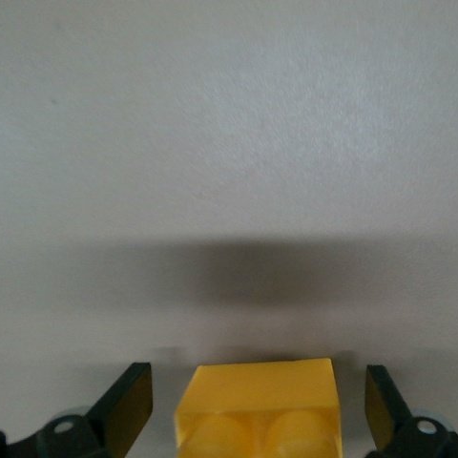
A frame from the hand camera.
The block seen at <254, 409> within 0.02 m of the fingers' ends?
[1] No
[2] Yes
1
